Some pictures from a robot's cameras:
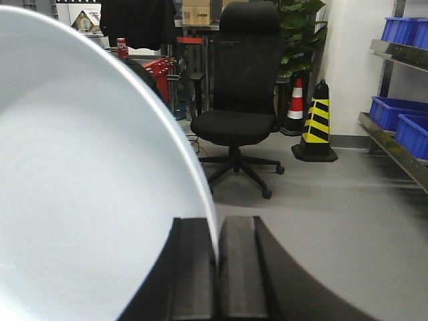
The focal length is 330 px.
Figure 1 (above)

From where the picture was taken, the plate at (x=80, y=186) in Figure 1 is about 157mm away.
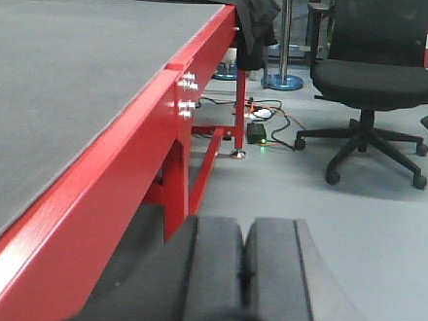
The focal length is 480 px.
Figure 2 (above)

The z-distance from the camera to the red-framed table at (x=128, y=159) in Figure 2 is 537mm.
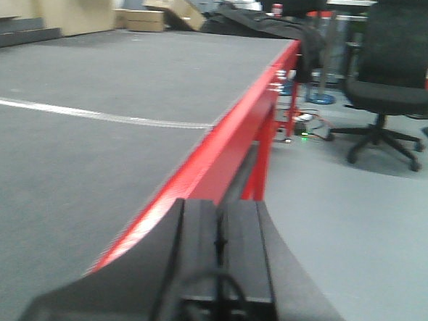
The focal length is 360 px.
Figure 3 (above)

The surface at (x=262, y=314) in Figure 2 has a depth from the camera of 83mm.
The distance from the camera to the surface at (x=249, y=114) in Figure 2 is 2746mm.
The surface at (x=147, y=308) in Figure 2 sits 81mm from the camera.
